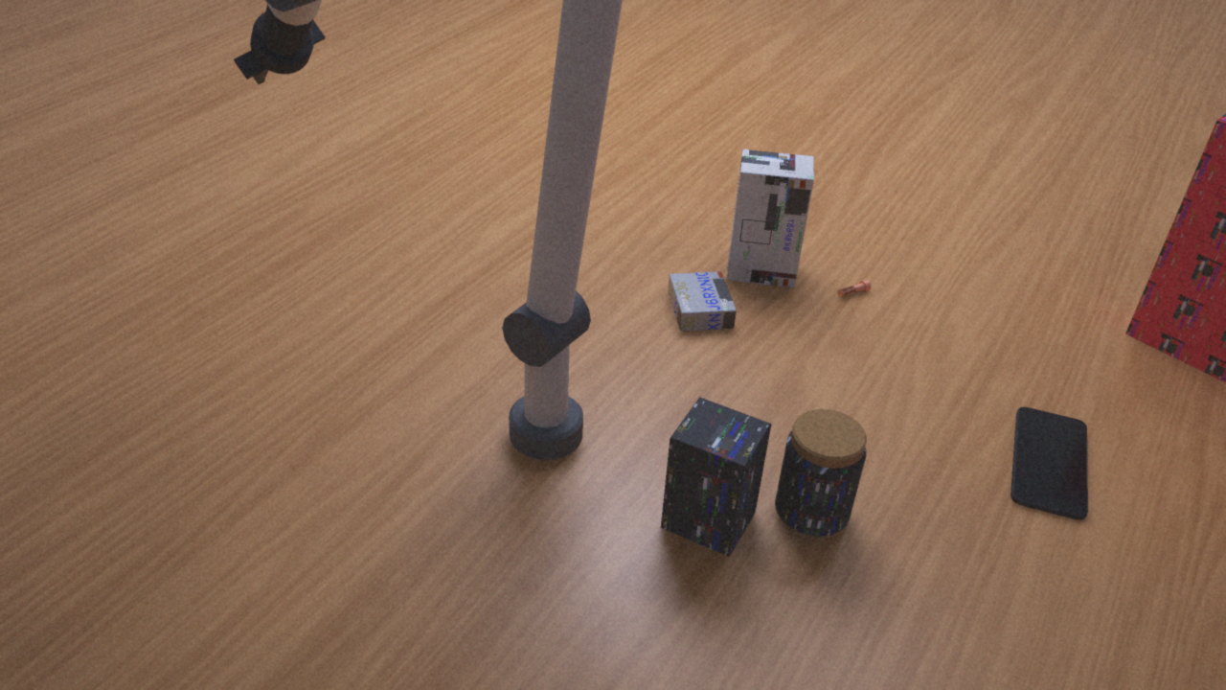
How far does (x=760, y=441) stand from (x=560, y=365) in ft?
0.727

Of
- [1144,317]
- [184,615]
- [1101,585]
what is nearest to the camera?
[184,615]

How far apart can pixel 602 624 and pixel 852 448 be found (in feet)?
0.943

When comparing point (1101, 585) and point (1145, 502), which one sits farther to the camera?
point (1145, 502)

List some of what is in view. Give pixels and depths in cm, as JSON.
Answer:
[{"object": "box", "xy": [701, 301], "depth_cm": 134.6}, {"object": "phone", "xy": [1050, 463], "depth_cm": 117.5}]

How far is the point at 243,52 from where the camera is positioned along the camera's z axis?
192.7 centimetres

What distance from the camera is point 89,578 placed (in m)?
1.009

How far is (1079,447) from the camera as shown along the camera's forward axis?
3.928 ft

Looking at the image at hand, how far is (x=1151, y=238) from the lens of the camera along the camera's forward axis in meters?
1.566

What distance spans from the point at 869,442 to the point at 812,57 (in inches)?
41.01

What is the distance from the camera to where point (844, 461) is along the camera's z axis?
102.2 cm

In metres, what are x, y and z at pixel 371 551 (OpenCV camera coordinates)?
(-0.235, 0.200, 1.048)

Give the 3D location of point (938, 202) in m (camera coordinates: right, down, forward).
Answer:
(0.487, -0.213, 1.619)

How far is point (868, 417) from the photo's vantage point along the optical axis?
1233 millimetres

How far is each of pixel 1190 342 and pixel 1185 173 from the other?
52.6 centimetres

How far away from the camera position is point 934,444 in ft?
3.946

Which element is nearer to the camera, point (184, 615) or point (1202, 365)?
point (184, 615)

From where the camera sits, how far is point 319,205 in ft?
5.042
